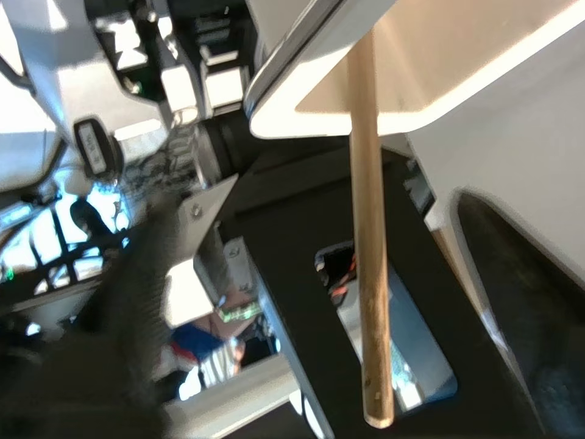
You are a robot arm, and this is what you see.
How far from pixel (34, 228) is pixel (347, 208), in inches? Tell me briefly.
In the real scene, pixel (347, 208) and pixel (34, 228) are separated by 58.0 inches, point to point.

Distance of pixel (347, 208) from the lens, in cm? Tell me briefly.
The range from the camera to pixel (347, 208) is 35.3 centimetres.

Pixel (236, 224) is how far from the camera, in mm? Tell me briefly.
Pixel (236, 224) has a depth from the camera of 340 millimetres.

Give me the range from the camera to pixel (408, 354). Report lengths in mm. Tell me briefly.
In camera coordinates, pixel (408, 354) has a depth of 353 millimetres.

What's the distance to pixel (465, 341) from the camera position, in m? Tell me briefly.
The depth of pixel (465, 341) is 0.302 metres.

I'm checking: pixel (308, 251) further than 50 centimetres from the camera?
No.

